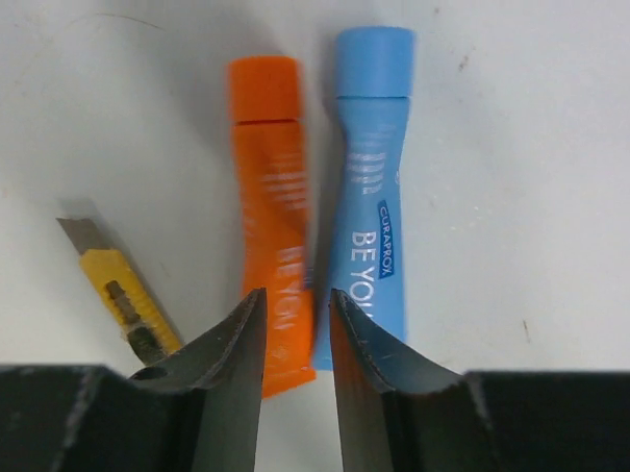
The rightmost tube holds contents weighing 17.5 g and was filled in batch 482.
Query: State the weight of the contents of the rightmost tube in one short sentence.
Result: The contents of the rightmost tube weigh 17.5 g.
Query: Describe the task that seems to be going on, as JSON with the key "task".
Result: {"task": "reaching with the gripper to pick up a tube"}
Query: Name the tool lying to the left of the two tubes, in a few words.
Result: A utility knife
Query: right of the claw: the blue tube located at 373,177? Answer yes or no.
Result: Yes.
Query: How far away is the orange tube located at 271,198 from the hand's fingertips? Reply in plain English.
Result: It measures 39 millimeters.
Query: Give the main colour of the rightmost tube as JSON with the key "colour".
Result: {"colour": "blue"}
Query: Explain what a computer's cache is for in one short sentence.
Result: A cache keeps frequently used data close at hand so it can be accessed faster.
